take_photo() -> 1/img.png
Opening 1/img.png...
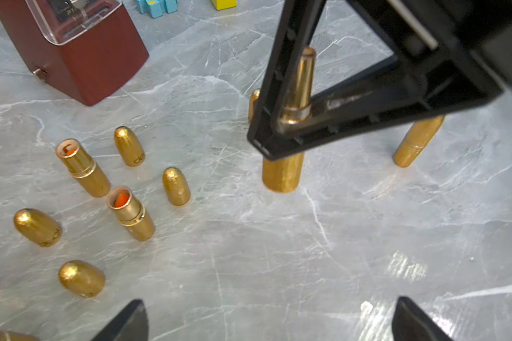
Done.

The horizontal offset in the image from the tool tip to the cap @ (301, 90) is 0.4 inches right.
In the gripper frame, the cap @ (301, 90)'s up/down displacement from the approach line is 2.1 inches up.
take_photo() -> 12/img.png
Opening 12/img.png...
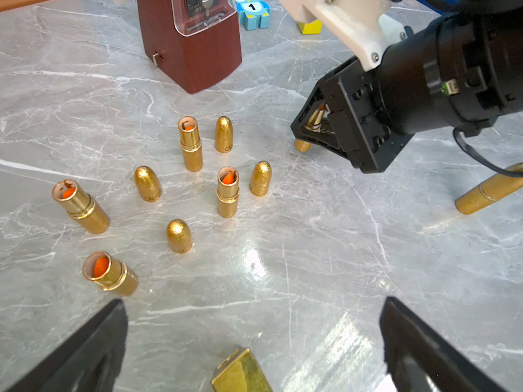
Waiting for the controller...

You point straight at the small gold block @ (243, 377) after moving 0.2 inches left and 2.1 inches down.
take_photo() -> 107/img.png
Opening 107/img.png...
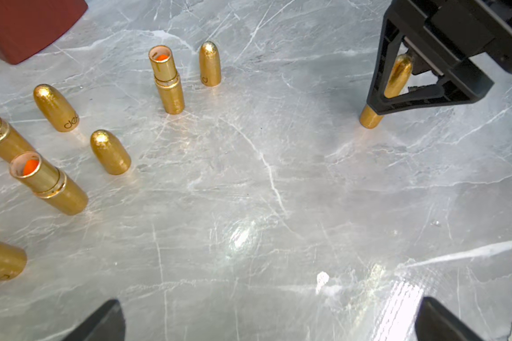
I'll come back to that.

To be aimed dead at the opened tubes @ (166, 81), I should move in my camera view up.
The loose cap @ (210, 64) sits 10.3 inches from the camera.
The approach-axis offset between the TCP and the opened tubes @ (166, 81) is 6.4 inches.
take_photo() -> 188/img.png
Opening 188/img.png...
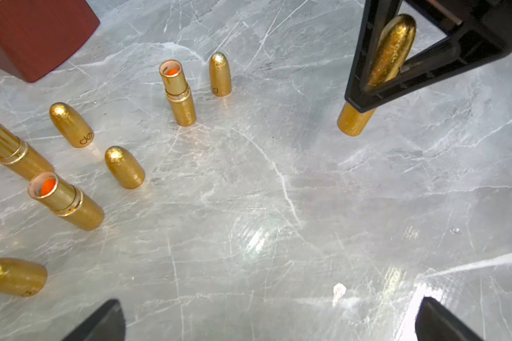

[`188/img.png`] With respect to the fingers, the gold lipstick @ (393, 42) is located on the right.
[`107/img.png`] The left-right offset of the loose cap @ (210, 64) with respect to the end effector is 2.1 inches left.
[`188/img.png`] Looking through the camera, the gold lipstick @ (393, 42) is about 6.0 inches away.
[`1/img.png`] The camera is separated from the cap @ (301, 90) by 4.4 inches.
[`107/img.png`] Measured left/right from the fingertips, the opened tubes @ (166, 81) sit 3.2 inches left.
